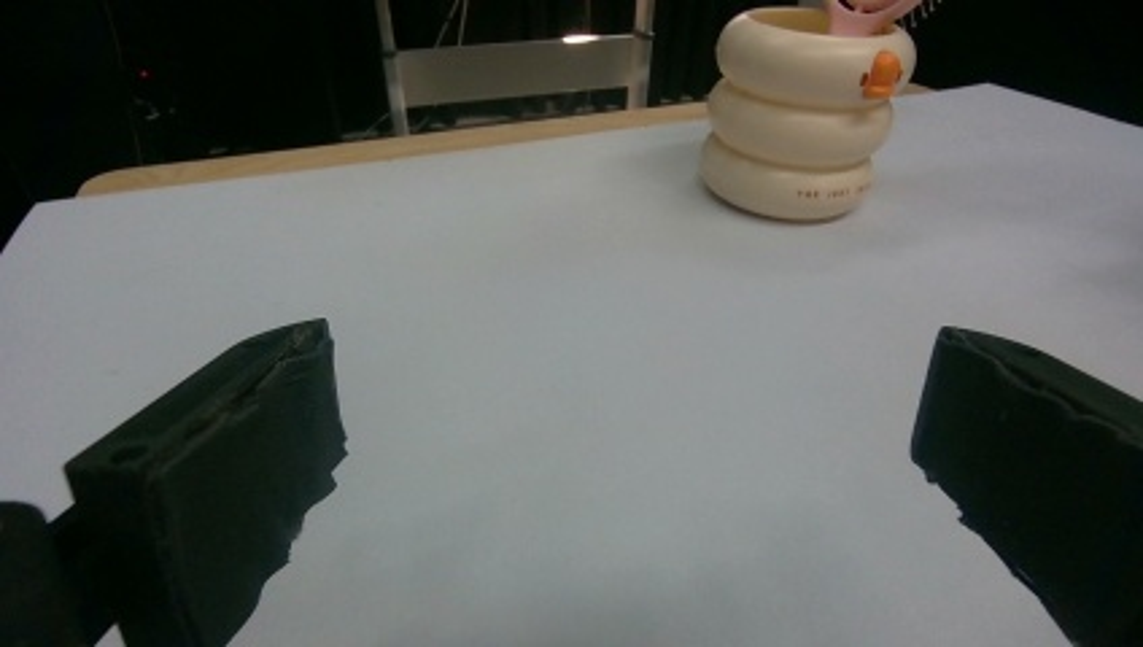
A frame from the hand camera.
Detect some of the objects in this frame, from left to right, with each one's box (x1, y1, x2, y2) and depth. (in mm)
white metal chair: [375, 0, 655, 135], 1686 mm
cream ribbed pen holder: [701, 8, 917, 221], 302 mm

